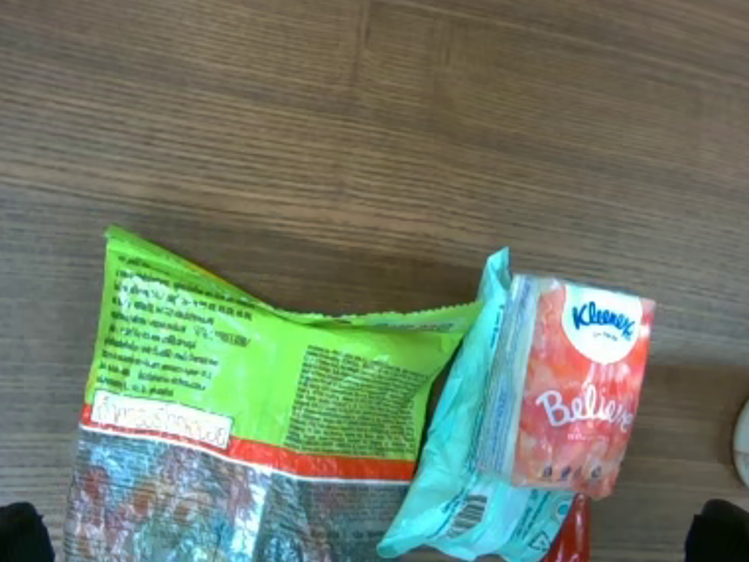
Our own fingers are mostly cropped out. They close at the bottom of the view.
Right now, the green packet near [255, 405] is 14.2 centimeters from the gripper tips.
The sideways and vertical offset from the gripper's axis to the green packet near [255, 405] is 4.2 centimeters left and 6.0 centimeters down.
